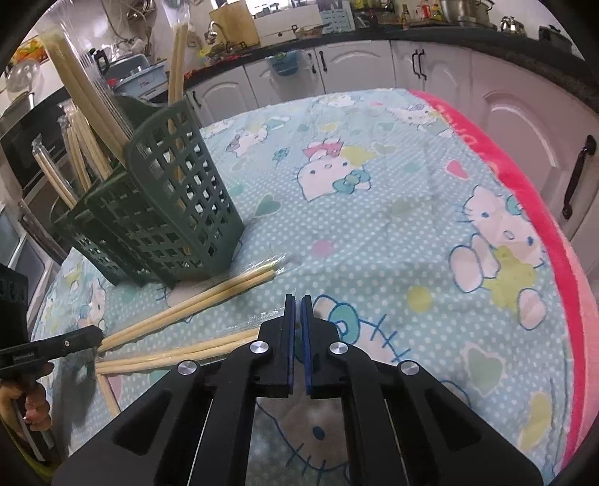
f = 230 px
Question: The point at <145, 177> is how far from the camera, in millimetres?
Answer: 92

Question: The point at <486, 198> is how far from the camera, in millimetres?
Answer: 141

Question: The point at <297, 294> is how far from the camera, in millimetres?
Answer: 141

